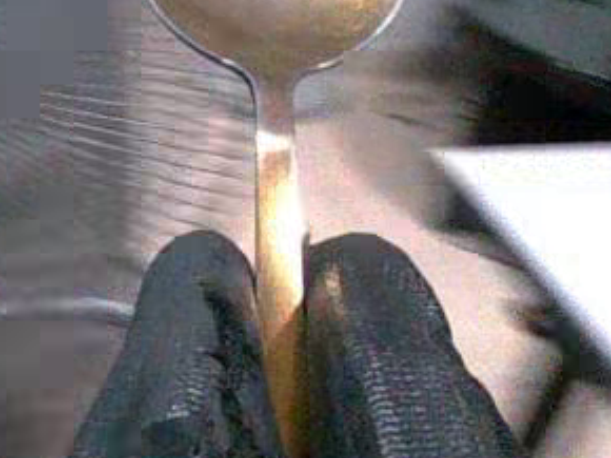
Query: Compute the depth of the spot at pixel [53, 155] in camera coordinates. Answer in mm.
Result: 394 millimeters
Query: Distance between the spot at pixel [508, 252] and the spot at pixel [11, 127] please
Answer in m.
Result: 0.229 meters
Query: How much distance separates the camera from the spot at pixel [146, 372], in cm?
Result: 6.6 centimeters
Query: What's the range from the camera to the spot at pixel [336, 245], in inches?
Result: 3.6 inches
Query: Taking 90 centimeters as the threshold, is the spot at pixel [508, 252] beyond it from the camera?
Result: No
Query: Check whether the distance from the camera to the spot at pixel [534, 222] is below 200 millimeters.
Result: No
